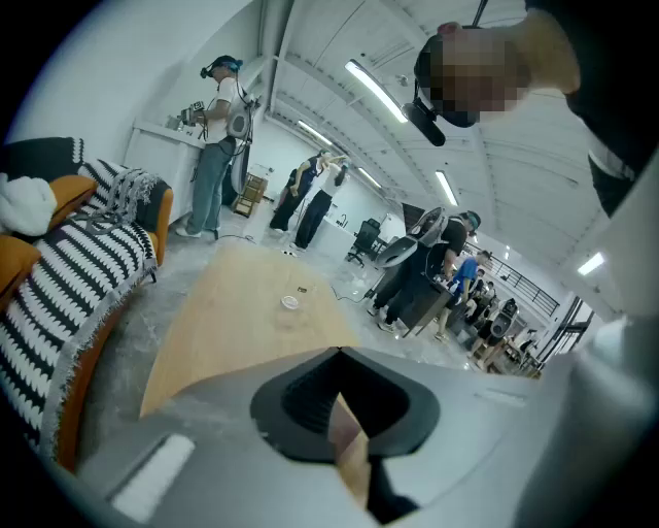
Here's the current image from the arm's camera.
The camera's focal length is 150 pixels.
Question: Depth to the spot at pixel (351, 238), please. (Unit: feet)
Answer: 9.4 feet

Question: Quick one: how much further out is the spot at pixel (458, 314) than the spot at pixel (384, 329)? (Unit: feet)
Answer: 4.9 feet

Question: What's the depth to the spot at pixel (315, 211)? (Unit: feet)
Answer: 7.1 feet

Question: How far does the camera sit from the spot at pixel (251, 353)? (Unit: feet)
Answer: 0.9 feet

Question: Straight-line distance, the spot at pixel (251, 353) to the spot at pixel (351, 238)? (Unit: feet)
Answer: 9.0 feet

